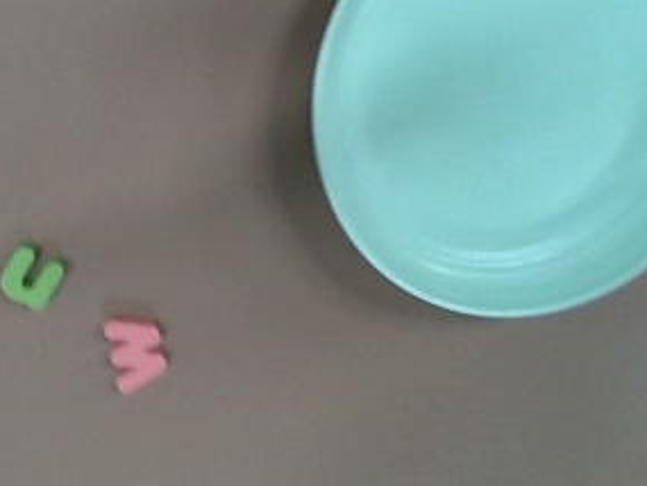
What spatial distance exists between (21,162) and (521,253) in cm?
23.2

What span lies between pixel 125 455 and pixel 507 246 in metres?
0.206

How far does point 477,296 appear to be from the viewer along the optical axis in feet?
1.373

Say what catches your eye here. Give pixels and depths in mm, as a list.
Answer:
- green plate (539,78): 402 mm

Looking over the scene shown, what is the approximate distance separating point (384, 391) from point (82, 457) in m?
0.150

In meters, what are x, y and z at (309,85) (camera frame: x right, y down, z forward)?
(-0.007, -0.068, 0.381)

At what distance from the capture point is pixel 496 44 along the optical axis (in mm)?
391

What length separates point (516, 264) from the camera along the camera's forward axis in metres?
0.428

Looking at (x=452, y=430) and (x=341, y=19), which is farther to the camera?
(x=452, y=430)

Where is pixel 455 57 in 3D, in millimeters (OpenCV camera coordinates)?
(55, -80, 388)

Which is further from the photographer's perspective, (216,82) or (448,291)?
(448,291)

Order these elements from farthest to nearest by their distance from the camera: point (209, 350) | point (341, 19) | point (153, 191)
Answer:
point (209, 350) > point (153, 191) > point (341, 19)

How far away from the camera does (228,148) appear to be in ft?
1.250

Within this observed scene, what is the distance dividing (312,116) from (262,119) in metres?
0.022

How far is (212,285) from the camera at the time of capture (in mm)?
401

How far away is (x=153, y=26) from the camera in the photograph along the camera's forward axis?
1.162 feet

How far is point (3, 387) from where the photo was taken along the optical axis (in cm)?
39.1

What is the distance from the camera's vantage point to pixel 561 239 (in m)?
0.431
